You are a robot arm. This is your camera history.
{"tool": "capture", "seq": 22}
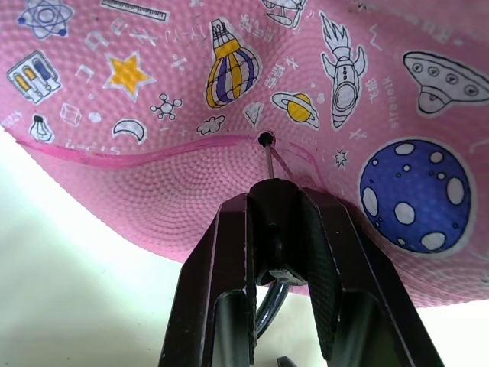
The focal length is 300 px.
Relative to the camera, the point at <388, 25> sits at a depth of 61 millimeters.
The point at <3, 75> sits 64 millimeters from the camera.
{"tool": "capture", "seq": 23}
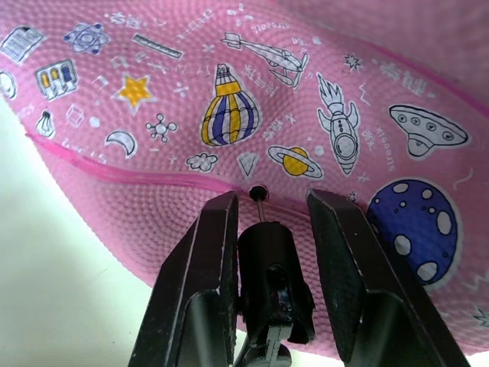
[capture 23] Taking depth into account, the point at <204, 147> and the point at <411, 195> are 62 millimeters apart.
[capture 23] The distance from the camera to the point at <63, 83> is 81 millimeters.
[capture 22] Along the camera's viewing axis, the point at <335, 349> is 65 millimeters out.
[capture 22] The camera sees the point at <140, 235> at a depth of 102 millimeters.
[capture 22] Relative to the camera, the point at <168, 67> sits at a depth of 74 millimeters.
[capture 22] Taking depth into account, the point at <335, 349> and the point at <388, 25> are 70 millimeters apart.
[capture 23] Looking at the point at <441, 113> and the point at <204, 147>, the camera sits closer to the point at <441, 113>.
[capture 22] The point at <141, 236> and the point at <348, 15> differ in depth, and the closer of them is the point at <348, 15>.
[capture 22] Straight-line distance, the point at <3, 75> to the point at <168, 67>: 35 millimeters.
